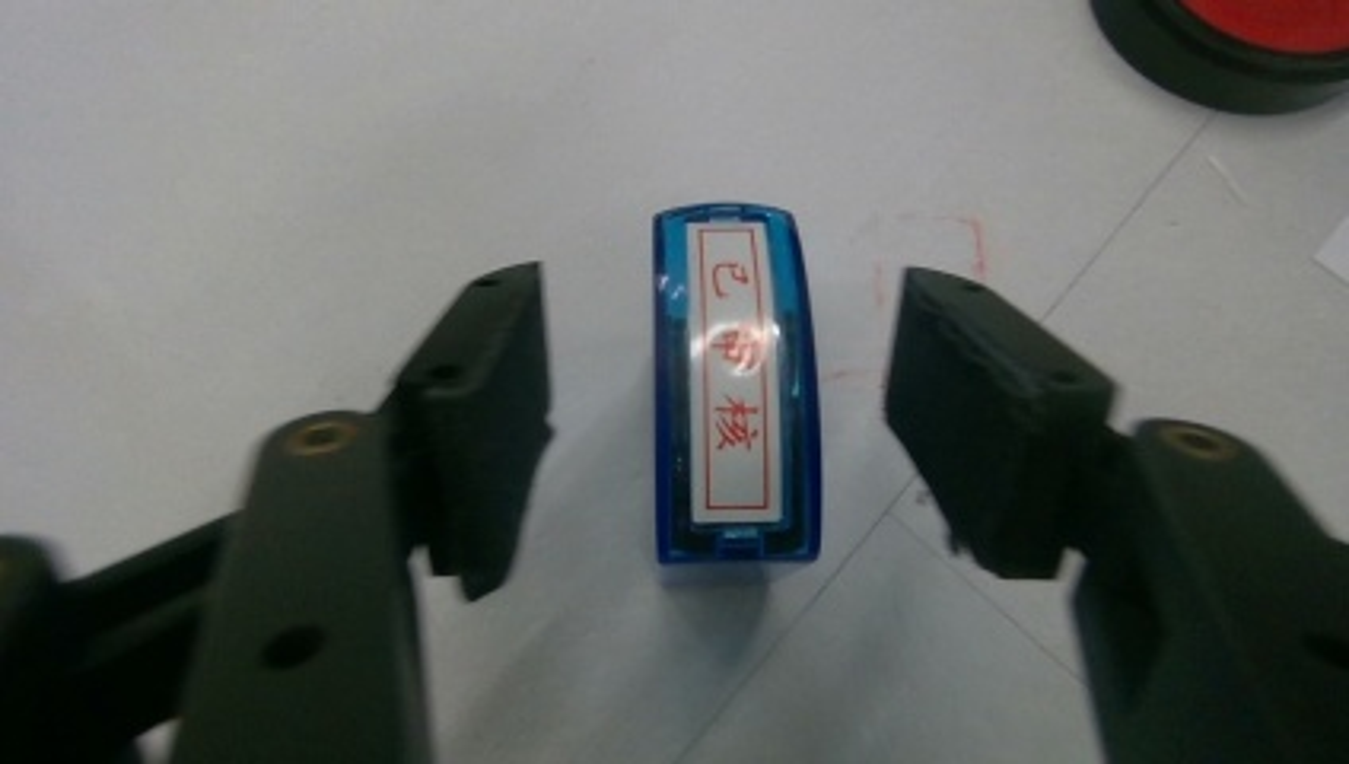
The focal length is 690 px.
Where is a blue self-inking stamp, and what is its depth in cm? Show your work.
Position in the image: (736, 399)
Endpoints: (735, 204), (738, 558)
Size in pixels = sqrt((738 - 735)^2 + (558 - 204)^2) = 354 px
Actual size ≈ 4.5 cm
Depth = focal length * actual size / size in pixels = 690 * 4.5 / 354 = 8.8 cm
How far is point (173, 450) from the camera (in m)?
0.14
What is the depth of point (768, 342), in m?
0.08
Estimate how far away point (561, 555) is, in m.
0.13
